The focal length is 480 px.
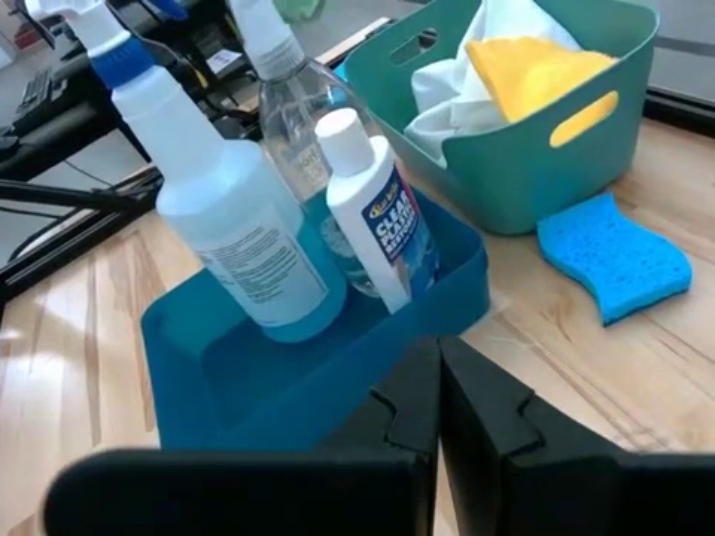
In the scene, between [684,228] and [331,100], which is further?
[684,228]

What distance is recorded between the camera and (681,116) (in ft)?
1.337

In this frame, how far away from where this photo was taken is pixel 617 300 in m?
0.310

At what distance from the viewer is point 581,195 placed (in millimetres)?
384

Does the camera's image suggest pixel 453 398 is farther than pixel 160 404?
No

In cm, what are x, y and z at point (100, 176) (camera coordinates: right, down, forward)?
(-55.8, -20.0, 109.4)

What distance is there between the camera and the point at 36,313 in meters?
0.666

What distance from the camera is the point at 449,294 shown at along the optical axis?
13.01 inches

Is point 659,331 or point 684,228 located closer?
point 659,331

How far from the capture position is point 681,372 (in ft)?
0.910

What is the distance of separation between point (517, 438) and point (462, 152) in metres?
0.301

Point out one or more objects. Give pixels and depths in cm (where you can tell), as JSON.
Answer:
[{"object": "small white bottle", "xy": [370, 201], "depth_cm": 28.4}, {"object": "white cloth", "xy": [459, 75], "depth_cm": 45.0}, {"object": "blue sponge", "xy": [615, 259], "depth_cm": 33.3}, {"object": "spray bottle", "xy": [236, 224], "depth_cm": 33.8}, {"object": "clear bottle", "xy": [289, 90]}, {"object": "yellow cloth", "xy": [534, 67], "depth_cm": 39.5}]

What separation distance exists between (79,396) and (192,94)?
42.1 centimetres

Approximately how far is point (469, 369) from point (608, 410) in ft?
0.818

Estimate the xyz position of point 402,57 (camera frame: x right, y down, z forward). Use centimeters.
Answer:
(5.1, -23.5, 53.8)

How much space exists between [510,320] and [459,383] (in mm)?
293

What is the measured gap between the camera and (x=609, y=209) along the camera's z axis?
1.194 feet

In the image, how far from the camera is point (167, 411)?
35.6cm
